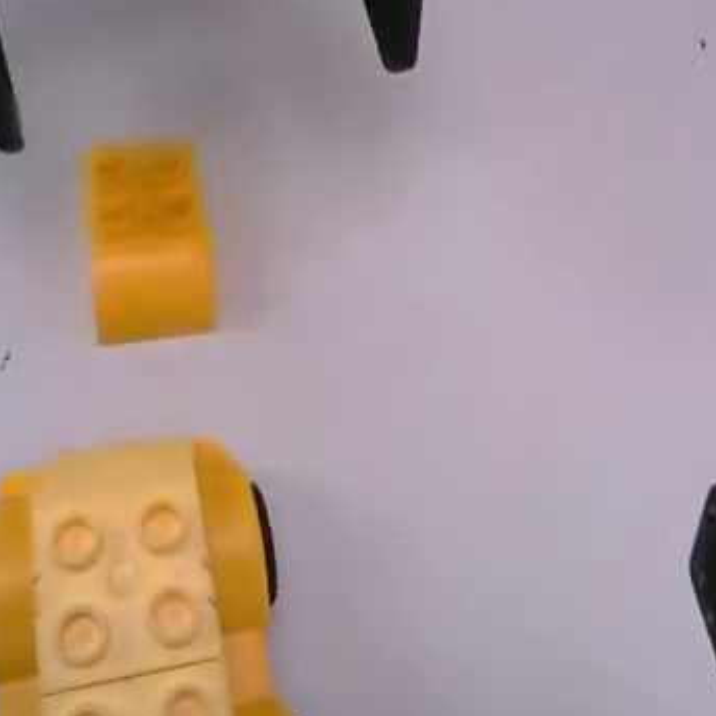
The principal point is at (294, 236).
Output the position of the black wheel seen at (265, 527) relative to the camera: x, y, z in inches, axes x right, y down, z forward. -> (-0.2, 2.4, 6.9)
